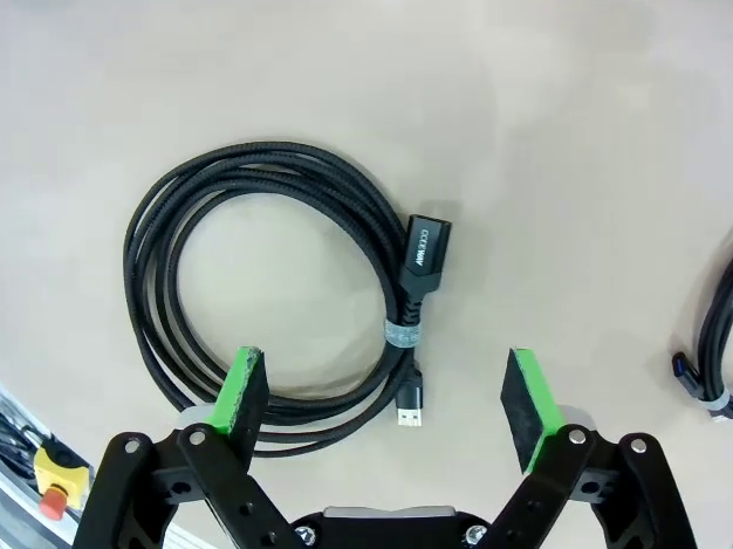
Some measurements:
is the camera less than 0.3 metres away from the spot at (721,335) Yes.
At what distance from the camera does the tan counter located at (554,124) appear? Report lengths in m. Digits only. 0.168
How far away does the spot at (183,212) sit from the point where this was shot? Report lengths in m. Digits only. 0.185
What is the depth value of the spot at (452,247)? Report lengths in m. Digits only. 0.190
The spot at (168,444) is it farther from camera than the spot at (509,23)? No.
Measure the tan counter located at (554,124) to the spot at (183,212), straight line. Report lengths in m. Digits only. 0.175
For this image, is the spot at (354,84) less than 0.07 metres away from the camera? No.
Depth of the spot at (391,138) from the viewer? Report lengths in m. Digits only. 0.175
